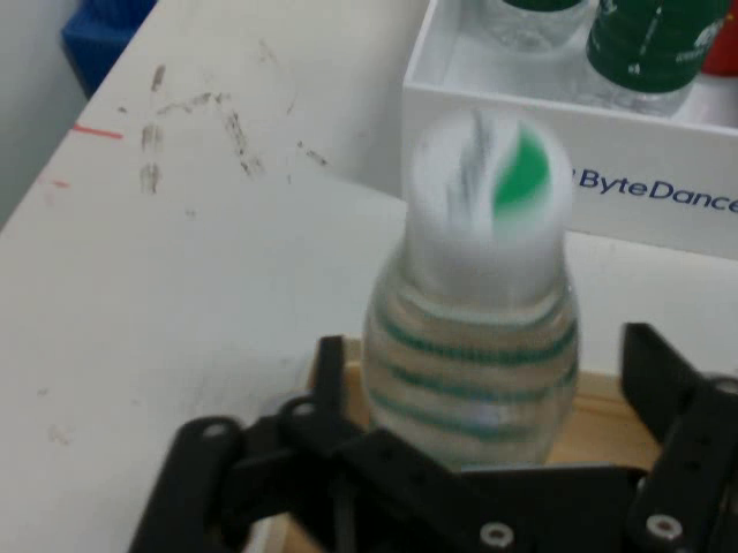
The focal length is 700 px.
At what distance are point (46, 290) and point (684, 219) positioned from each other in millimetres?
311

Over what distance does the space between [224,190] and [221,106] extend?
0.214 feet

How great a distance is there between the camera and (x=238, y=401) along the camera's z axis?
0.314 metres

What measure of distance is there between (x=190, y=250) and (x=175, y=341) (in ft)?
0.173

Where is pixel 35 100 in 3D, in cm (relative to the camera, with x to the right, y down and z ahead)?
(-27.7, -14.5, 58.3)

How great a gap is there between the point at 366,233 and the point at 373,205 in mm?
19

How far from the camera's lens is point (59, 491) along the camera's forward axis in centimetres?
29.4

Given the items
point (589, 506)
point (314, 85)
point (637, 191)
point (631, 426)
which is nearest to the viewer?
point (589, 506)

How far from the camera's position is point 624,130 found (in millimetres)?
298

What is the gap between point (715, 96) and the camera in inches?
15.69

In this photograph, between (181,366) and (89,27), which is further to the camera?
(89,27)

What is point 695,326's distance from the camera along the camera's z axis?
32.7 cm

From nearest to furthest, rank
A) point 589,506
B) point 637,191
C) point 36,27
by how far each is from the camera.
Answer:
1. point 589,506
2. point 637,191
3. point 36,27

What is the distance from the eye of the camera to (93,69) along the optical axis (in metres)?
0.612

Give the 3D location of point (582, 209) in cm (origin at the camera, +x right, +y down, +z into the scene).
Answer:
(10.5, -3.3, 34.4)

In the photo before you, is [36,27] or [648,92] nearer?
[648,92]

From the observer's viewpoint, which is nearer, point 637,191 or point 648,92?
point 637,191

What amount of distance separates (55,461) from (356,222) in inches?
7.04

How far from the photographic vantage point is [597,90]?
1.225 feet

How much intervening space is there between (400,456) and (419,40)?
251mm

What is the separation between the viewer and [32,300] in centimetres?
34.5

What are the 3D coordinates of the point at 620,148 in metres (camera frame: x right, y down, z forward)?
(0.109, -0.056, 0.306)

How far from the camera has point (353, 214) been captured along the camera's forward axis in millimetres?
369
